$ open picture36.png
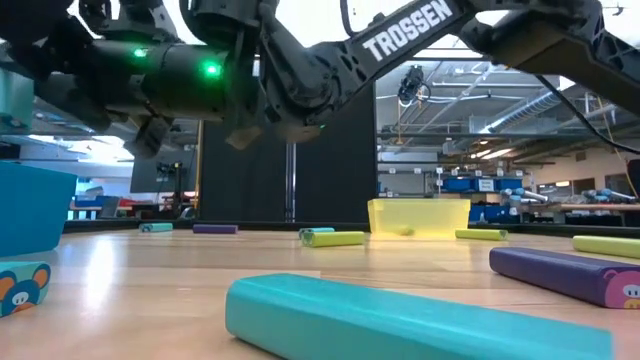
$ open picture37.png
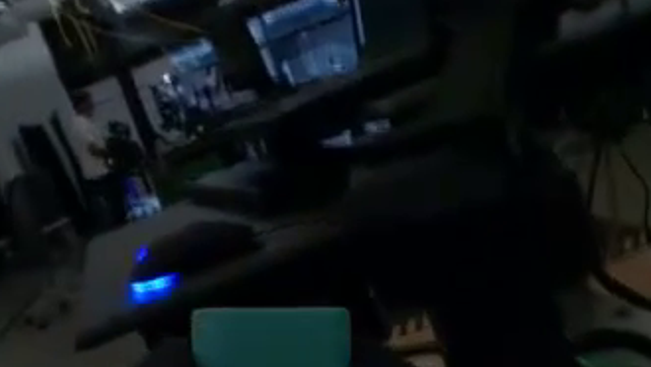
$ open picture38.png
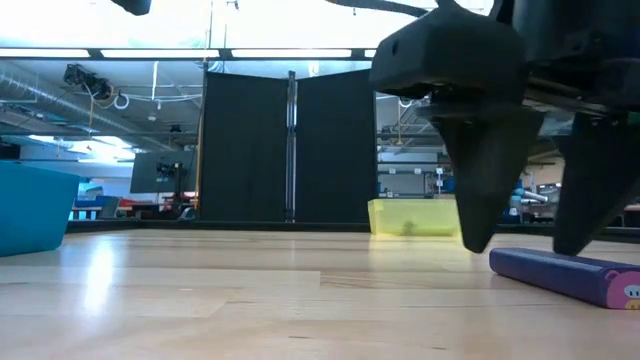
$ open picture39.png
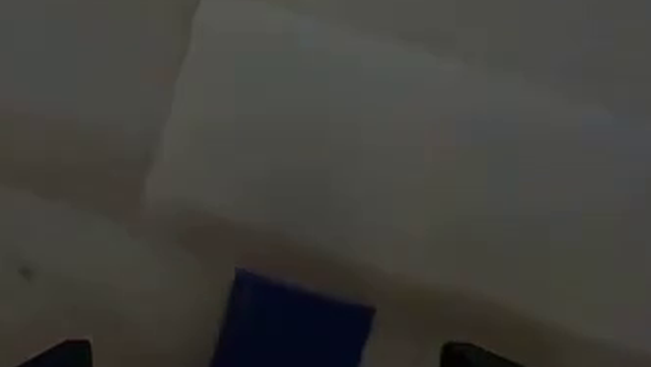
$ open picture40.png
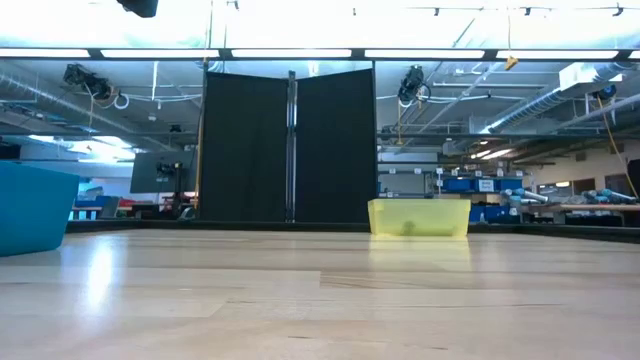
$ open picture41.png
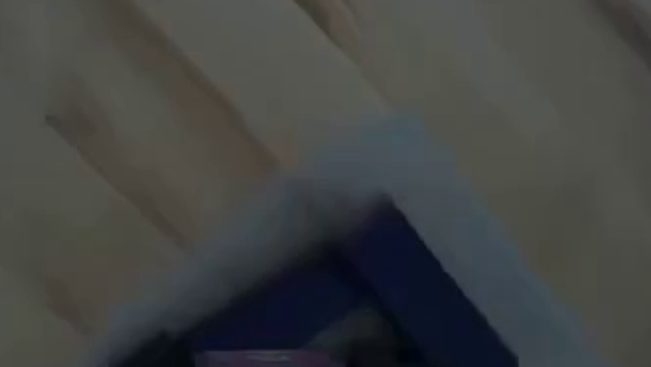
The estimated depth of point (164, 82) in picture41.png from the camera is 22.0cm.
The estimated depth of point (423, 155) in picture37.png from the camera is 27.3cm.
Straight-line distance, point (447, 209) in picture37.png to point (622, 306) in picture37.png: 12.0cm.
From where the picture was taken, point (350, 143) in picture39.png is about 12.2cm away.
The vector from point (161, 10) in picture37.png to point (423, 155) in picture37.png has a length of 503.3cm.
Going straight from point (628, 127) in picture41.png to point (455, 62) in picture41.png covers 7.4cm.
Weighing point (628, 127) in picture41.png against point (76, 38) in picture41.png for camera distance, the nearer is point (76, 38) in picture41.png.
